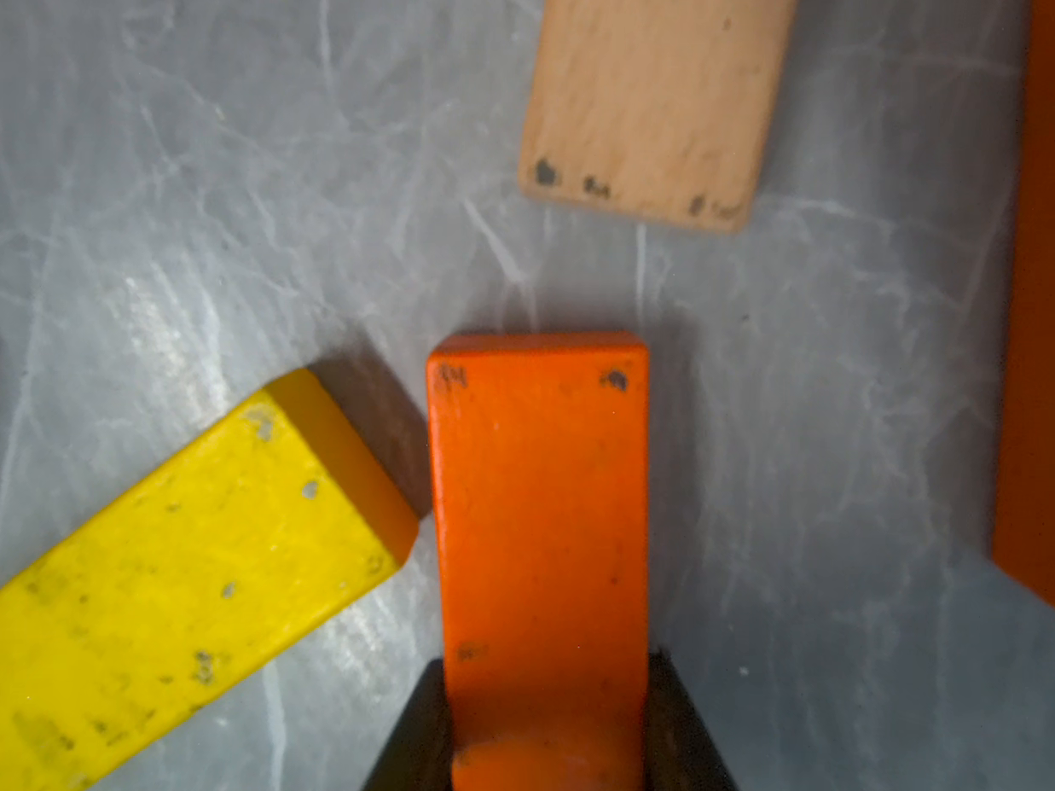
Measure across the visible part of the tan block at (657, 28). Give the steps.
Actual size ≈ 2.9 cm
Edges: (544, 10), (786, 50)
Size in the image = sqrt((786 - 544)^2 + (50 - 10)^2) = 245 px
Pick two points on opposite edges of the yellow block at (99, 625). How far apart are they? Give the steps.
Actual size ≈ 2.9 cm
Edges: (45, 554), (176, 726)
Size in the image = sqrt((176 - 45)^2 + (726 - 554)^2) = 216 px
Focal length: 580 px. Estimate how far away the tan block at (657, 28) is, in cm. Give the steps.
Distance = focal length * actual size / size in the image = 580 * 2.9 / 245 = 6.9 cm
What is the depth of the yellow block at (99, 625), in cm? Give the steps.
Distance = focal length * actual size / size in the image = 580 * 2.9 / 216 = 7.8 cm
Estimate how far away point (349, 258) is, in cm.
8.5
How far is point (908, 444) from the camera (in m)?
0.091
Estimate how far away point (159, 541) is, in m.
0.077
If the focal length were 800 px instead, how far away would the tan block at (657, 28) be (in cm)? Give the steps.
Distance = focal length * actual size / size in the image = 800 * 2.9 / 245 = 9.5 cm
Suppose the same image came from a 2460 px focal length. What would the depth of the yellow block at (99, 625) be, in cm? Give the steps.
Distance = focal length * actual size / size in the image = 2460 * 2.9 / 216 = 33.0 cm
